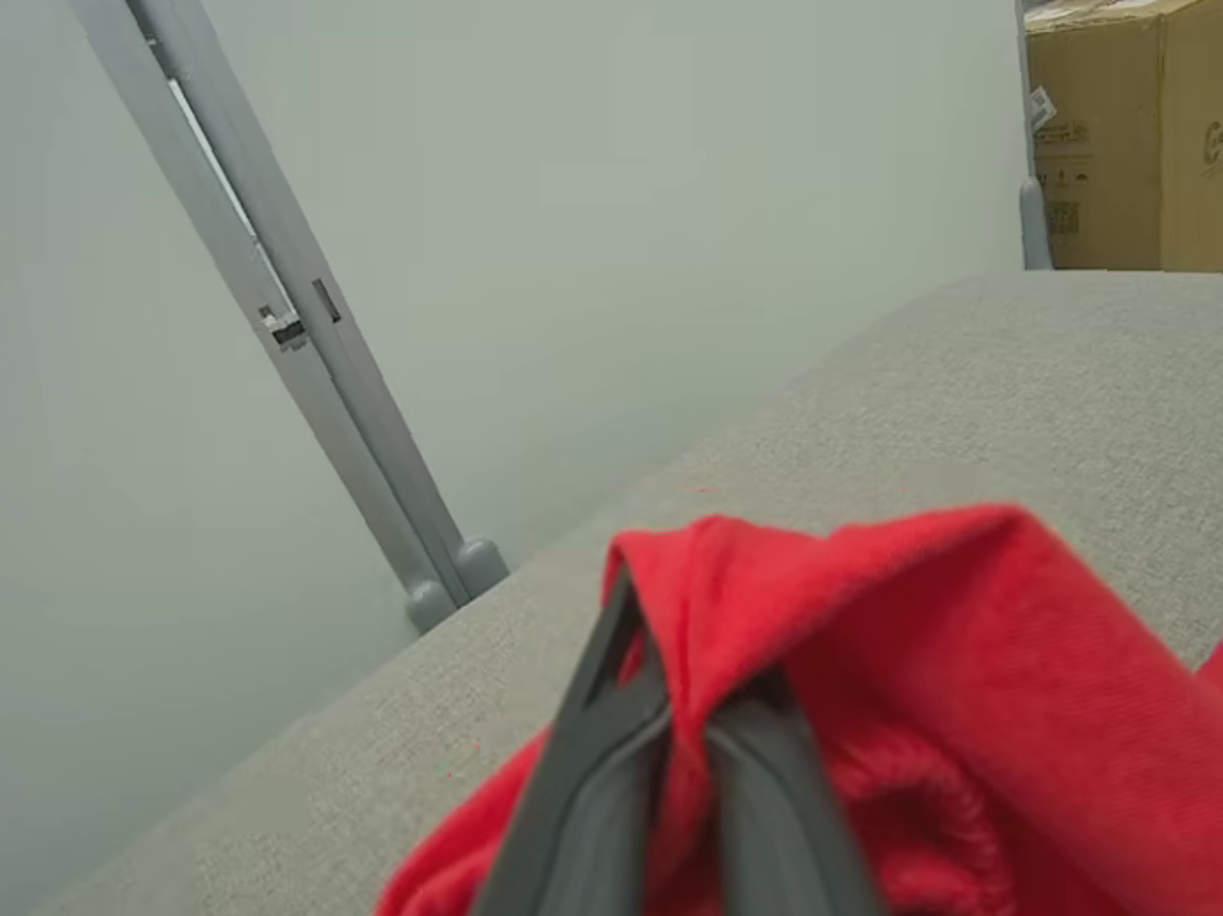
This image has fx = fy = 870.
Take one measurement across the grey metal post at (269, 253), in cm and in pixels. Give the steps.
Actual size: about 6.5 cm
Edges: (226, 277), (309, 232)
Size in pixels = sqrt((309 - 226)^2 + (277 - 232)^2) = 94 px
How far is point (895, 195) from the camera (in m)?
0.981
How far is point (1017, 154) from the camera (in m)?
1.092
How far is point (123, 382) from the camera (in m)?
0.543
